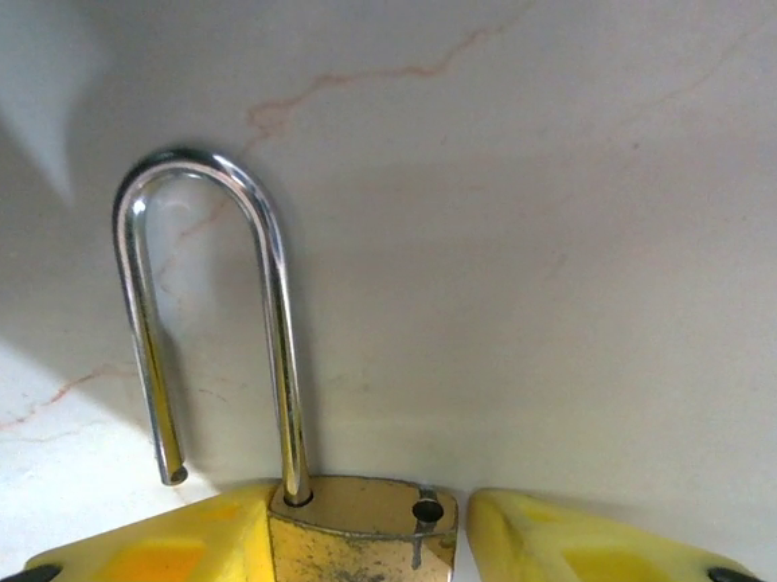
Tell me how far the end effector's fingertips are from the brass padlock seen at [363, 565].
0.4 inches.
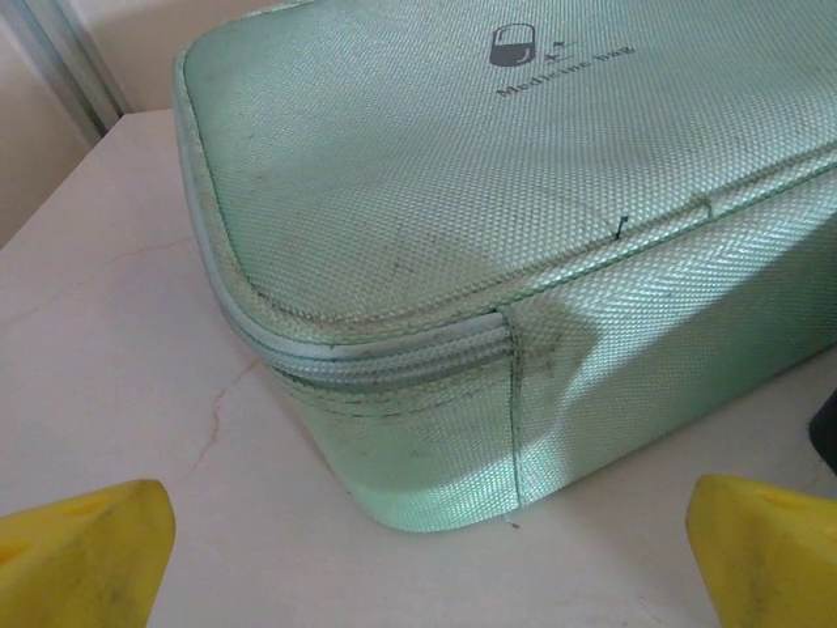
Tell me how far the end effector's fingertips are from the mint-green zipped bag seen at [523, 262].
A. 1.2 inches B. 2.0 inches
B
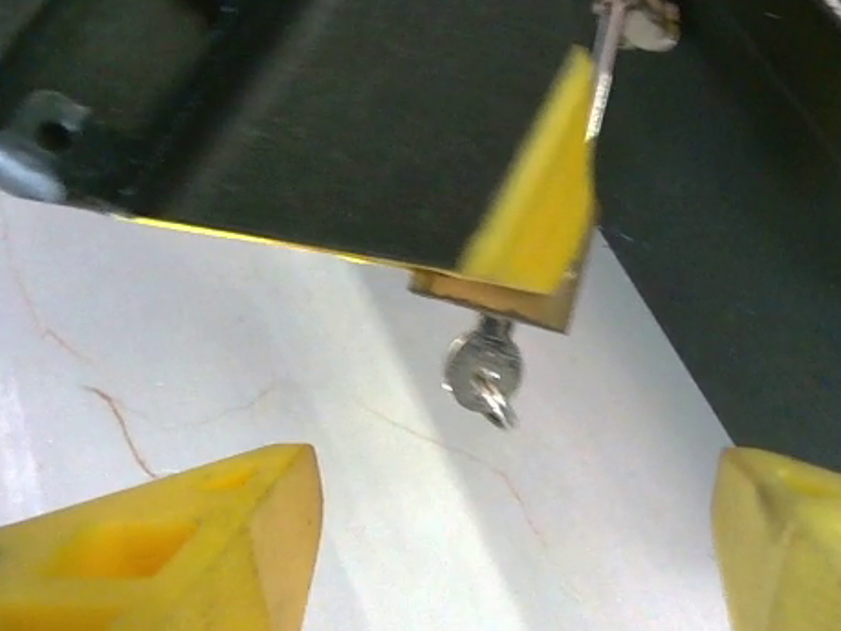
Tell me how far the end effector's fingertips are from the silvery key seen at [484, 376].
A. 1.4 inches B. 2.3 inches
A
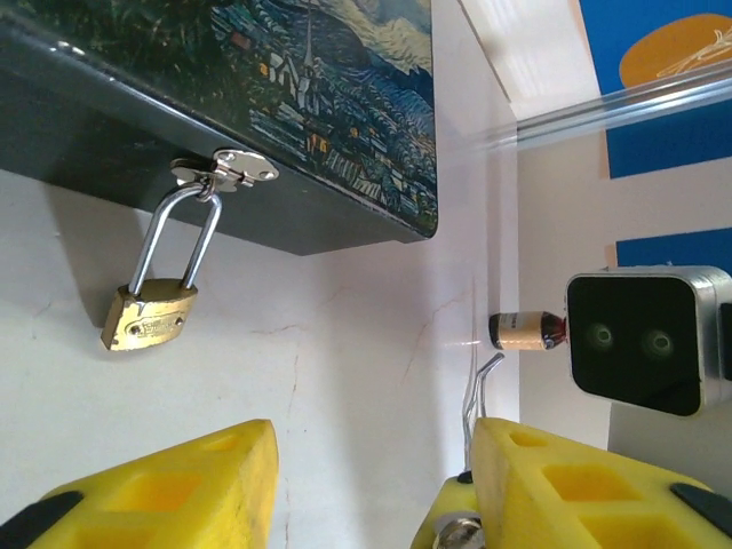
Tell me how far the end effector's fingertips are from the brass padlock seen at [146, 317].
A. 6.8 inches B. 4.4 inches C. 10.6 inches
B
